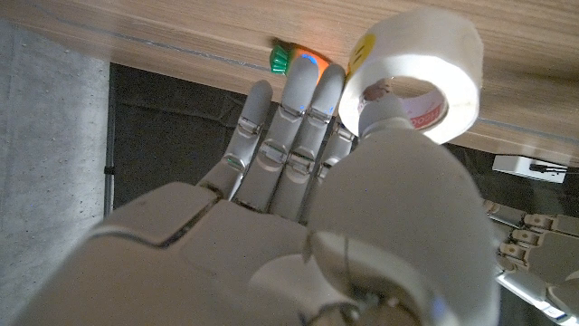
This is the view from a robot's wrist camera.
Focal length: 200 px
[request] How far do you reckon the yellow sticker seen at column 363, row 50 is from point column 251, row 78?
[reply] ~15.1 in
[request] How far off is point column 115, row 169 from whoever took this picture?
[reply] ~27.2 in
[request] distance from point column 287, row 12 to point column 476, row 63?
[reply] ~6.9 in
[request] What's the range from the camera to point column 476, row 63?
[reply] ~3.4 in
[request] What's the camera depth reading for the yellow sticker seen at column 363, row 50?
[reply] ~3.9 in
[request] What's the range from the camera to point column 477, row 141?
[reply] ~20.7 in
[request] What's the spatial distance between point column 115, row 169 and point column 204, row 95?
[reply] ~15.7 in
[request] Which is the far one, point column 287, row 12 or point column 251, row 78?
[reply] point column 251, row 78
